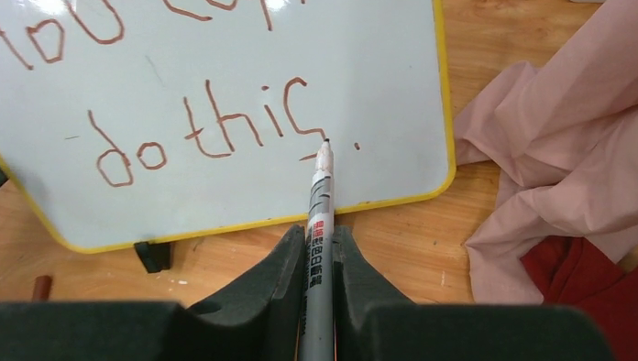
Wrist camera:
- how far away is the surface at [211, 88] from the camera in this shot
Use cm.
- around 27 cm
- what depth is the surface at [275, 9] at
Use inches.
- around 9 in
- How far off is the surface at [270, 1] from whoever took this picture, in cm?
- around 24 cm
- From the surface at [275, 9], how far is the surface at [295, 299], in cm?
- around 20 cm
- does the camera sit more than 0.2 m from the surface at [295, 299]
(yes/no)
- no
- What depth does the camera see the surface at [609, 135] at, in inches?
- around 8 in
